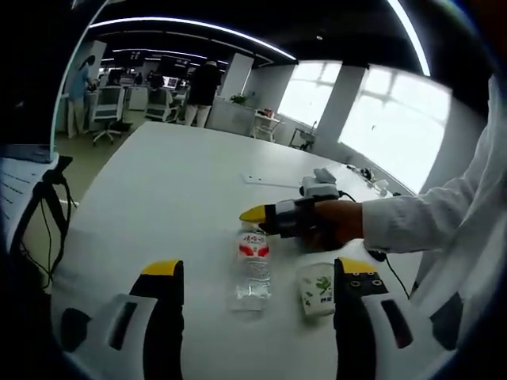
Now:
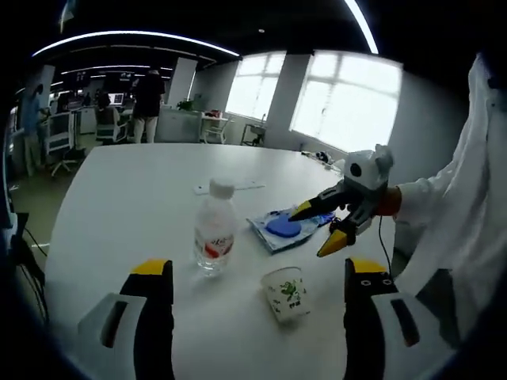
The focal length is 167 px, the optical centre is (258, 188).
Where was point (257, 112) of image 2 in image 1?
[308, 118]
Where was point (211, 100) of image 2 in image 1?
[264, 99]
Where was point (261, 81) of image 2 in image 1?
[315, 88]
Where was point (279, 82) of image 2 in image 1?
[333, 92]
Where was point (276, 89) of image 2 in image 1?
[329, 98]
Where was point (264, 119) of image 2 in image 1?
[314, 126]
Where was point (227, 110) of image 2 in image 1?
[279, 111]
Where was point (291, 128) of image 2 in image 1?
[339, 140]
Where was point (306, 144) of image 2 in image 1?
[352, 158]
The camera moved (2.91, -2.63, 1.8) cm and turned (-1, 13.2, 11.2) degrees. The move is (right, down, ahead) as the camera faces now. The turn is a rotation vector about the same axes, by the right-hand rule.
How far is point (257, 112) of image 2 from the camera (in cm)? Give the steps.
Same point in image 1: (308, 118)
Lens distortion: too large to triangulate
Depth ≈ 359.2 cm
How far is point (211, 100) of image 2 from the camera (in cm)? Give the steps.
Same point in image 1: (264, 99)
Lens distortion: too large to triangulate
Depth ≈ 493.8 cm
